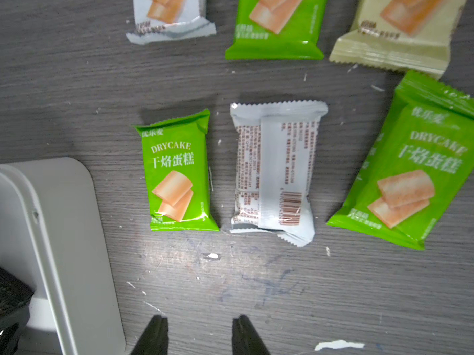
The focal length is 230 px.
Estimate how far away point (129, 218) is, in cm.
18.7
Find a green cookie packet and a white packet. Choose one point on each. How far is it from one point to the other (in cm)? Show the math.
Green cookie packet: at (280, 18), depth ≈ 12.1 cm
White packet: at (275, 127), depth ≈ 13.3 cm
Offset across the image ≈ 5.1 cm
Depth offset = 13.3 − 12.1 = 1.2 cm
Distance = √(offset across the image² + depth offset²) = √(5.1² + 1.2²) = 5.2 cm
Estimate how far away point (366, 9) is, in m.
0.11
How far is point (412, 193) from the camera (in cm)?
12.7
